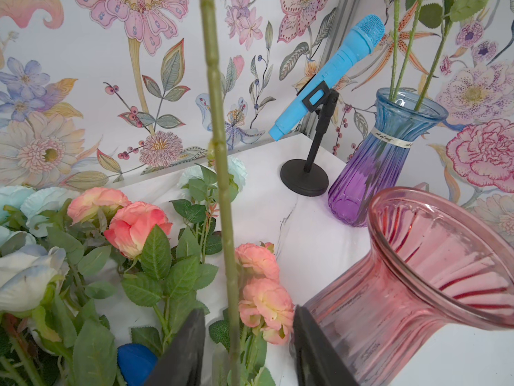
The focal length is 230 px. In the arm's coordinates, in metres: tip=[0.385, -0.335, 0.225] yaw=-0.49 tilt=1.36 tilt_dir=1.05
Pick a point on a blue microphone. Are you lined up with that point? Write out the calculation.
Blue microphone: at (365, 35)
Spot straight below the gripper: below the image
Error right in the image ~ 0.163 m
Error up in the image ~ 0.370 m
Image right, in the arm's axes = (cos(yaw), sin(yaw)) = (cos(-0.49), sin(-0.49)) = (0.882, -0.471)
Image up, in the arm's axes = (-sin(yaw), cos(yaw)) = (0.471, 0.882)
Move = error right * image right + error up * image up = 0.163 * (0.882, -0.471) + 0.370 * (0.471, 0.882) = (0.318, 0.250) m
Goal = tip + move = (0.385, -0.335) + (0.318, 0.250) = (0.703, -0.085) m
Length of the move = sqrt(0.318**2 + 0.250**2) = 0.405 m
Lined up (within 0.02 m)? 0.405 >= 0.02, so no
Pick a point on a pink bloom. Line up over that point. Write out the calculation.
Pink bloom: at (99, 198)
Spot straight below the gripper: below the image
Error right in the image ~ -0.185 m
Error up in the image ~ 0.195 m
Image right, in the arm's axes = (cos(yaw), sin(yaw)) = (cos(-0.49), sin(-0.49)) = (0.882, -0.471)
Image up, in the arm's axes = (-sin(yaw), cos(yaw)) = (0.471, 0.882)
Move = error right * image right + error up * image up = -0.185 * (0.882, -0.471) + 0.195 * (0.471, 0.882) = (-0.071, 0.259) m
Goal = tip + move = (0.385, -0.335) + (-0.071, 0.259) = (0.314, -0.076) m
Length of the move = sqrt((-0.071)**2 + 0.259**2) = 0.269 m
Lined up to begin with (within 0.02 m)? 0.269 >= 0.02, so no
